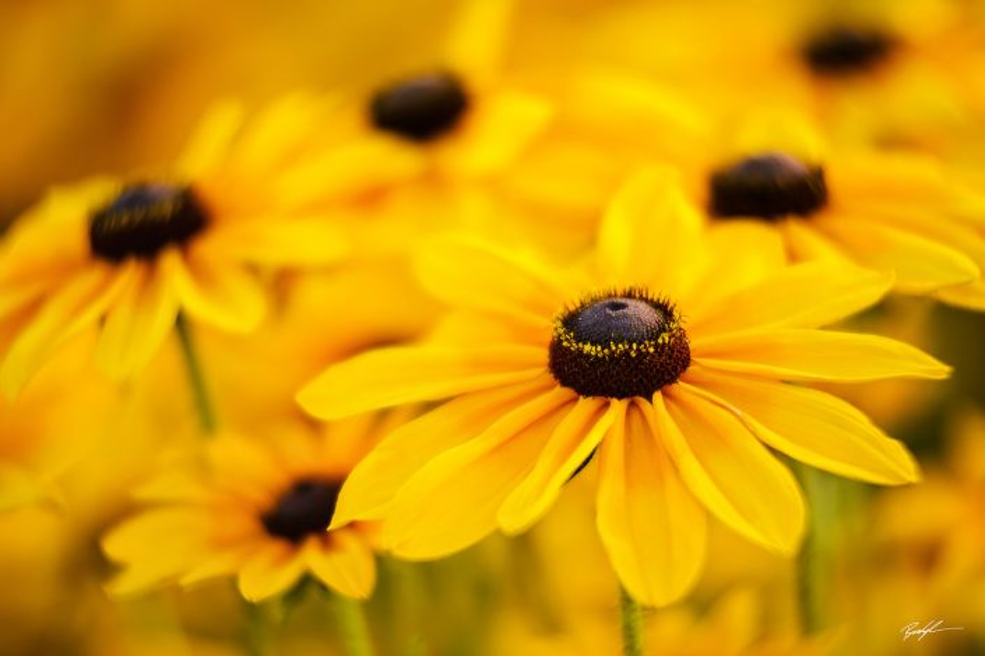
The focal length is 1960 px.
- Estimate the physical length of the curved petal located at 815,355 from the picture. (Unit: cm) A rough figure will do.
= 3
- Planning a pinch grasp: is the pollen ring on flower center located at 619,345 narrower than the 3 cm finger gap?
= yep
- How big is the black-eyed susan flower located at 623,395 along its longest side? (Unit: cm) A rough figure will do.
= 8
